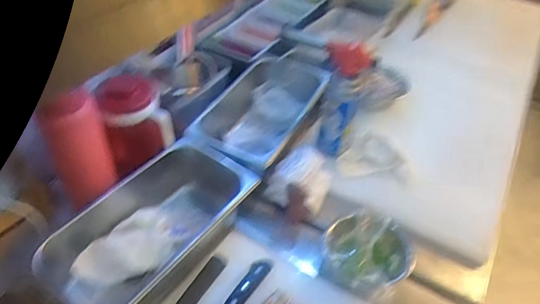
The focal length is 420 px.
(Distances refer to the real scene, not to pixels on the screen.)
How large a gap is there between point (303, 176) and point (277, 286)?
0.21m

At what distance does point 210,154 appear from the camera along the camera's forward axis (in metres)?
0.78

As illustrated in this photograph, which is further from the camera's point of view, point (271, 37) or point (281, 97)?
point (271, 37)

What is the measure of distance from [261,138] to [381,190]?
0.30 m

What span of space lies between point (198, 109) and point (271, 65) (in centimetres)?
30.2

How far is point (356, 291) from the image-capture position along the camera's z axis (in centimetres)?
65.1

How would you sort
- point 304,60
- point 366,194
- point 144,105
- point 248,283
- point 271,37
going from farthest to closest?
point 271,37 > point 304,60 > point 366,194 > point 144,105 > point 248,283

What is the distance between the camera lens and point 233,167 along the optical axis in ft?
2.52

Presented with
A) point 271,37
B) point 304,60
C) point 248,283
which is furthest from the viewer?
point 271,37

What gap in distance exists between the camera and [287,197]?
769mm

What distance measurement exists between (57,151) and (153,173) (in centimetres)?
17.9

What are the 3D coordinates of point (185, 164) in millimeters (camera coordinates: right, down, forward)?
(-163, 24, 806)

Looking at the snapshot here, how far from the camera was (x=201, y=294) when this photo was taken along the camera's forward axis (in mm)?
649

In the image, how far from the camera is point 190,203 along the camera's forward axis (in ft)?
2.67

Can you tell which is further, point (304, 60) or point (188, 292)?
point (304, 60)

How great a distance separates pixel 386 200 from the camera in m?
0.93

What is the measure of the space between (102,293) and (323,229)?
394 mm

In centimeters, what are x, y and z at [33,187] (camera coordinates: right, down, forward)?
(-44.0, 6.5, 78.5)

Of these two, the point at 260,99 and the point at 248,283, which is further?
the point at 260,99

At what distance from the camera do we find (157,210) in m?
0.76

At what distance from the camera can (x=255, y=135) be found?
1002 mm

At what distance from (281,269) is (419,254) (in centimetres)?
26.3

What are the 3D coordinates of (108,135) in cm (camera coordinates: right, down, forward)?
(-31.2, -3.3, 81.6)
